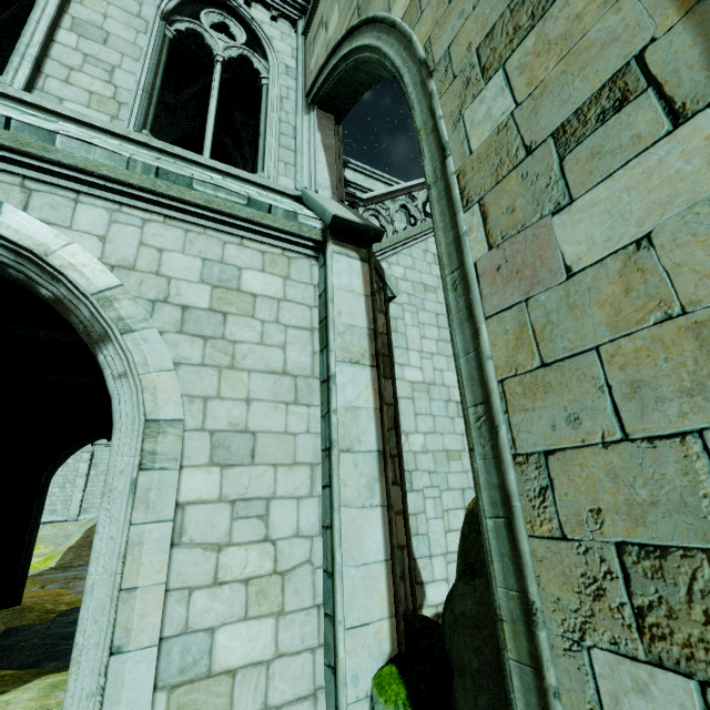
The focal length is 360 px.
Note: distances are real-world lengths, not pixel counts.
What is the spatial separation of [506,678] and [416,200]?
8.92 m

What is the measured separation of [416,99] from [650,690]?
424cm

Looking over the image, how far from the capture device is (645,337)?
4.84ft

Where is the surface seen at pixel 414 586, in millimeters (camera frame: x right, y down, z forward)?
(790, 3080, 4727)

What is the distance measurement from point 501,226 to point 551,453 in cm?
137

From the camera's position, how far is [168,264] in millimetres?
3910

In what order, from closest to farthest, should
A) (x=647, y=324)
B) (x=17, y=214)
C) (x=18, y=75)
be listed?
(x=647, y=324) → (x=17, y=214) → (x=18, y=75)

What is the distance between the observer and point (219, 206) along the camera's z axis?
4246 mm

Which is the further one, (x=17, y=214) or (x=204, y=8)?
(x=204, y=8)

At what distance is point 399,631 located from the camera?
343 cm

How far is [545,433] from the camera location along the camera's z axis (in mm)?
1798

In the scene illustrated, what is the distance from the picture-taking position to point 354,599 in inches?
132

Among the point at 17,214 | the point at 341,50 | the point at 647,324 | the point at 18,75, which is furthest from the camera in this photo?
the point at 341,50

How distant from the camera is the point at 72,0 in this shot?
17.4ft

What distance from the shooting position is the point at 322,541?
3.71 metres

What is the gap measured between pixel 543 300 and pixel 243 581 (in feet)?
11.2

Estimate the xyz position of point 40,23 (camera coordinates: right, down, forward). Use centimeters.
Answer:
(-430, -453, 486)

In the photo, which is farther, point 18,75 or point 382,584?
point 18,75

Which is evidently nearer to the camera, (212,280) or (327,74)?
(212,280)

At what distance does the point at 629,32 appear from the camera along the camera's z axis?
1689 mm

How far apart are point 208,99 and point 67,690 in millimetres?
10984

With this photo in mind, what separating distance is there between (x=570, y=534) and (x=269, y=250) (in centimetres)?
426

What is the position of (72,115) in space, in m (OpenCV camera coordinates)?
(-3.56, -3.01, 4.47)
